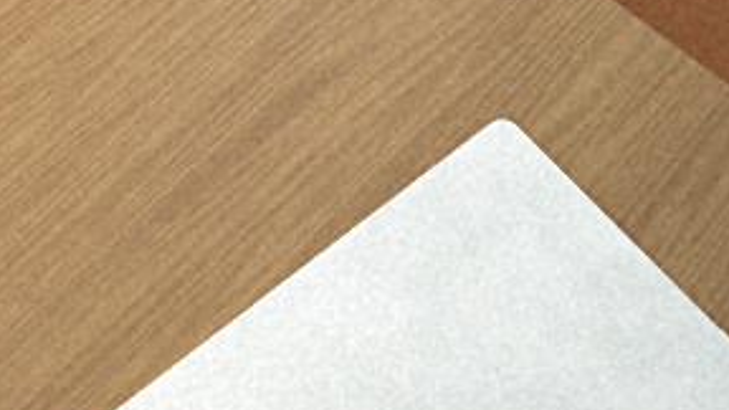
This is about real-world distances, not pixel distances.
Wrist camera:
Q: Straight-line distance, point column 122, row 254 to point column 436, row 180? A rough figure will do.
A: 140 millimeters.
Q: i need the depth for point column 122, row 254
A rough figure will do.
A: 355 millimeters.
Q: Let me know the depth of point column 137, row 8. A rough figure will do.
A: 405 millimeters.
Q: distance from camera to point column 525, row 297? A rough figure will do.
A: 373 millimeters.
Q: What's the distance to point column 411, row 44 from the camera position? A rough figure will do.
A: 420 millimeters.
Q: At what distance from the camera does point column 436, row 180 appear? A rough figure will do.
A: 389 millimeters.
